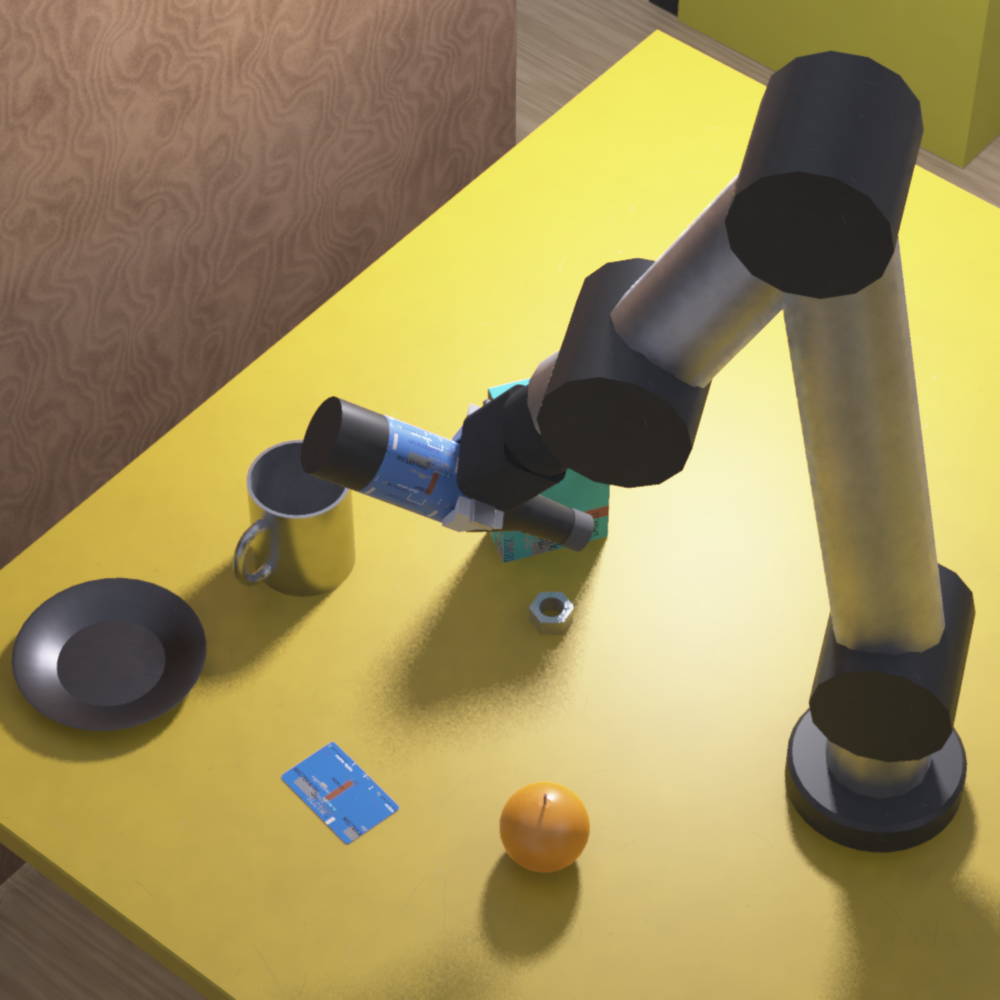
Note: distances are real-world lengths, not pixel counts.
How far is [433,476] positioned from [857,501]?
320mm

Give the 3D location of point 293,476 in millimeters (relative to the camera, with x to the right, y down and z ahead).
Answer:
(-173, -20, 2509)

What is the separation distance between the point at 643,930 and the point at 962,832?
0.880ft

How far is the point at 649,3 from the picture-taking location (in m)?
4.12

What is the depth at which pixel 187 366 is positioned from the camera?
296.0 centimetres

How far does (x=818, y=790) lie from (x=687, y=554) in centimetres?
28.5

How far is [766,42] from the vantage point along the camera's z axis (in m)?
4.00

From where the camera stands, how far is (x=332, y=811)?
2356mm

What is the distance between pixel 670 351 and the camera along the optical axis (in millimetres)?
1983

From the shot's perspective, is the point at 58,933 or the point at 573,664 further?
the point at 58,933

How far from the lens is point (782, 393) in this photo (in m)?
2.65

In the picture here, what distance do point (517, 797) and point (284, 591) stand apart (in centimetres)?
31.9

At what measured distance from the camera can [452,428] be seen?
262.5 centimetres

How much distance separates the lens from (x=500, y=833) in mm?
2301

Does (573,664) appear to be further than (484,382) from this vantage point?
No

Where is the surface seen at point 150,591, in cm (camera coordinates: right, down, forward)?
(-29.0, 7.6, 248.4)

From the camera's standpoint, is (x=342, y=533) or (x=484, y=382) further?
(x=484, y=382)
